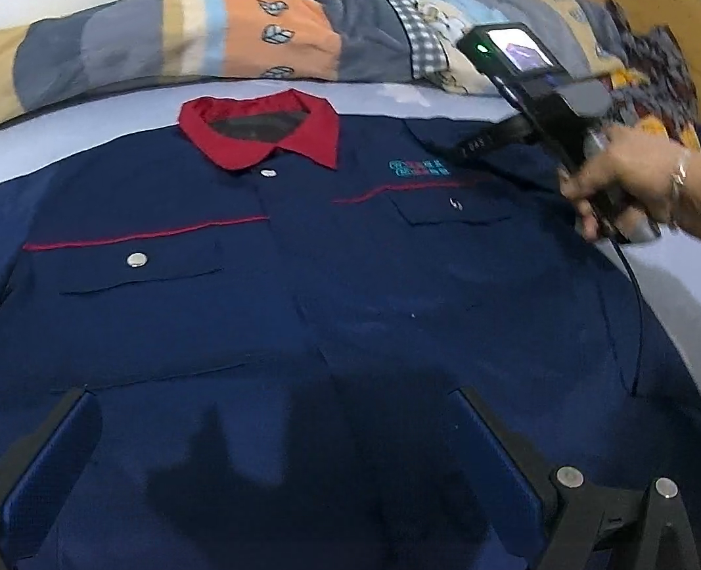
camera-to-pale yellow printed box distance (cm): not found
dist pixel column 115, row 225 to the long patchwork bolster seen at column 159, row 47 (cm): 32.0
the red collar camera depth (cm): 41.2
